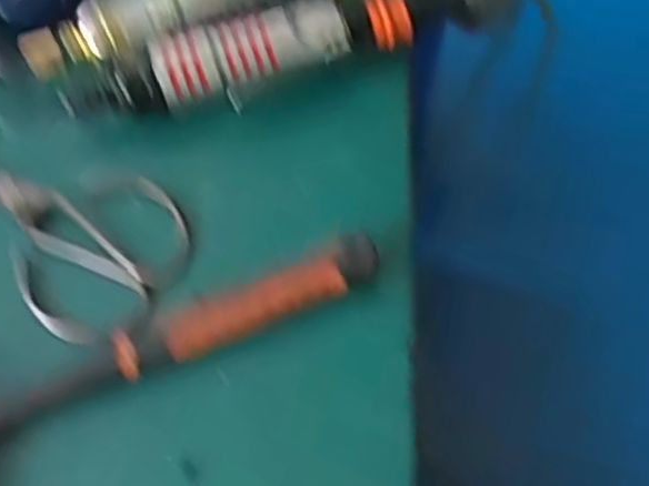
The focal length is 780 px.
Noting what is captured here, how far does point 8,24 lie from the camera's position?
1.715 feet

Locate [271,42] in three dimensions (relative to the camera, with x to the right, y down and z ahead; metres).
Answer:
(-0.032, -0.121, 0.473)

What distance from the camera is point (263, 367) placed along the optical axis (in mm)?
410

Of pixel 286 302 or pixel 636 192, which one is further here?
pixel 636 192

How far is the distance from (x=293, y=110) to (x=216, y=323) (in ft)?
0.476

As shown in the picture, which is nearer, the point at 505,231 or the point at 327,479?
the point at 327,479

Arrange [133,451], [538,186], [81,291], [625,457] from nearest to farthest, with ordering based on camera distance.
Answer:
[133,451] → [81,291] → [538,186] → [625,457]

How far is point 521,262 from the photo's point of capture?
1252 millimetres

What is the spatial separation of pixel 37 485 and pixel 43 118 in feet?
0.727

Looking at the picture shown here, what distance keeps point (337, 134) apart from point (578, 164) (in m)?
0.740

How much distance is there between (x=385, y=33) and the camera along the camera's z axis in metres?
0.491

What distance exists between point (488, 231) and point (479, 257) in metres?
0.074

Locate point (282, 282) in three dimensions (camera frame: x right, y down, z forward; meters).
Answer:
(-0.022, 0.021, 0.411)

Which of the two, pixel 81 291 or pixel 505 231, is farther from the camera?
pixel 505 231

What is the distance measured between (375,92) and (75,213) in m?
0.193

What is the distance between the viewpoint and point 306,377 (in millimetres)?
412

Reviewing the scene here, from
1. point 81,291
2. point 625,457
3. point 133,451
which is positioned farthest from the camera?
point 625,457

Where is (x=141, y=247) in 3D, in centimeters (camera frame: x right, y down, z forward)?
(-10.7, 0.3, 45.5)

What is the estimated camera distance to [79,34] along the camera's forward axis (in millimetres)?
494

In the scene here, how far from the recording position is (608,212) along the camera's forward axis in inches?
48.55

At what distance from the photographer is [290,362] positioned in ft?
1.355

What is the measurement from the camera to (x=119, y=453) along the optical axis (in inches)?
15.34

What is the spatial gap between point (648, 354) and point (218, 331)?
123.3 cm
